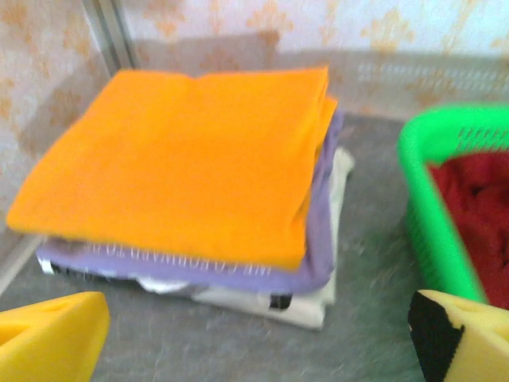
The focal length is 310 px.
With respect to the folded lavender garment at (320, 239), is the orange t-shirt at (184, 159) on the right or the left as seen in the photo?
left
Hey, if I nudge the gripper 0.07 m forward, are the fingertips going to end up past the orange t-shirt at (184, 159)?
no
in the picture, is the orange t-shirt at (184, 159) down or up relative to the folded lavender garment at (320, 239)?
up
